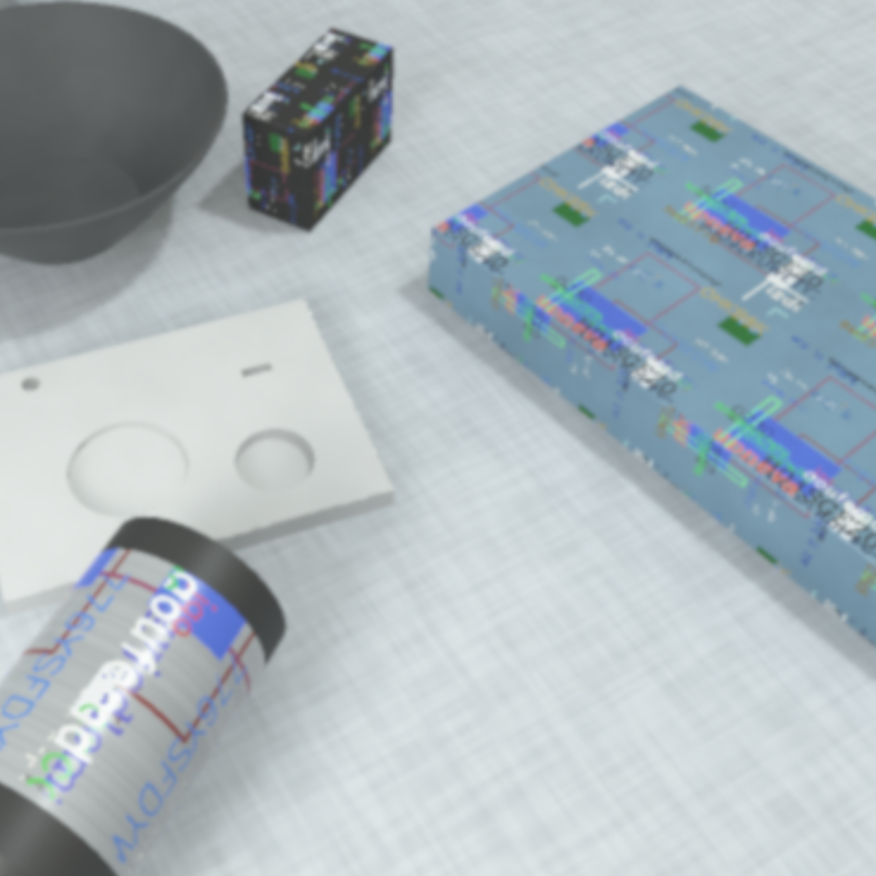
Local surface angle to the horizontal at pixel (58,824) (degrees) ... 32
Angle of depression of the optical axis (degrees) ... 51
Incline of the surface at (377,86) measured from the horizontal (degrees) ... 89
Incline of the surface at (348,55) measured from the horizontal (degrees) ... 0
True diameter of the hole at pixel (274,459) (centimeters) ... 3
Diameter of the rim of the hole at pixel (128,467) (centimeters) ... 5
